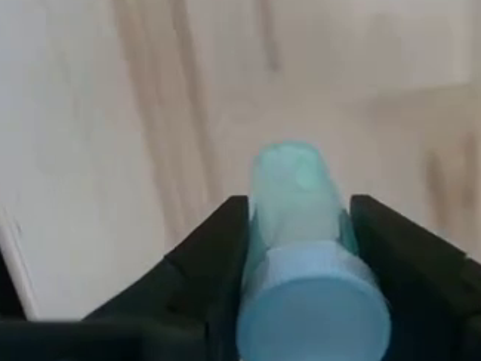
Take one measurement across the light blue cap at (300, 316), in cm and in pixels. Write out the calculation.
True size: about 2.3 cm
Edge pixels: (240, 316), (388, 316)
Size in the image = 388 - 240 = 148 px
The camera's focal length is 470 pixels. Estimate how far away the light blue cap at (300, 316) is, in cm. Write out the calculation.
Depth = focal length * true size / size in the image = 470 * 2.3 / 148 = 7.3 cm
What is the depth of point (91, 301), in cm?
20.0
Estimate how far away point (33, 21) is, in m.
0.164
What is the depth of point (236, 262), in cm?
7.5
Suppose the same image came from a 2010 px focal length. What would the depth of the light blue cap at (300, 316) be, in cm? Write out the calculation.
Depth = focal length * true size / size in the image = 2010 * 2.3 / 148 = 31.2 cm
